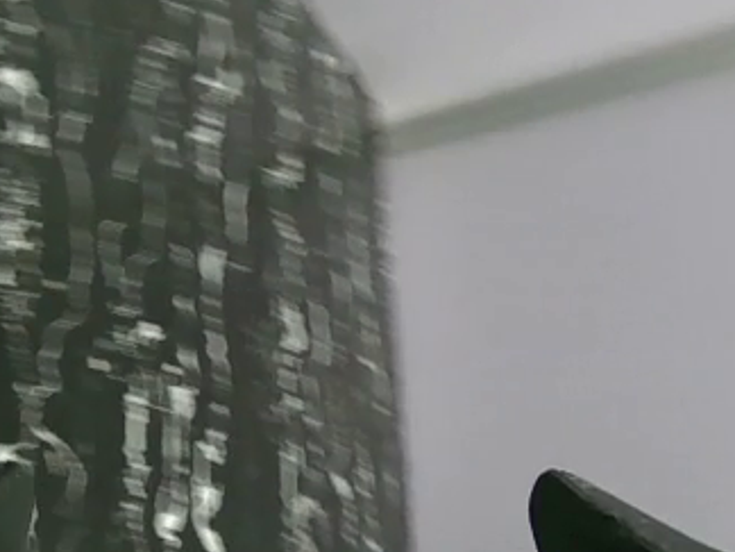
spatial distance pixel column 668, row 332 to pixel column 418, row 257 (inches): 10.9
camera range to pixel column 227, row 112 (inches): 26.3
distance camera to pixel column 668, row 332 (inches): 35.5
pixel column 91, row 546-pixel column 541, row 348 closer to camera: pixel column 91, row 546
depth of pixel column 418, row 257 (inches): 40.0
